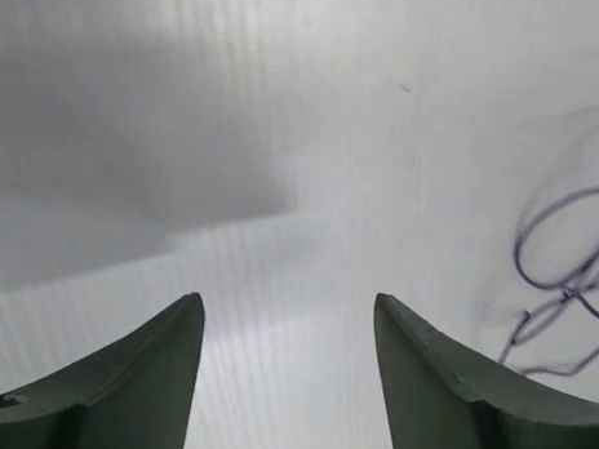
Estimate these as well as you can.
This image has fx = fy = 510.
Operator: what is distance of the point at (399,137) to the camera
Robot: 0.180 meters
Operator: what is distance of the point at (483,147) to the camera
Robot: 0.195 meters
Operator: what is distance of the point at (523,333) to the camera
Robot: 0.254 meters
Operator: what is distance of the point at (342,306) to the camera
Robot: 0.203 meters
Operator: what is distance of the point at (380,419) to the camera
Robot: 0.242 meters
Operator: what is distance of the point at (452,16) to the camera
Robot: 0.169 meters
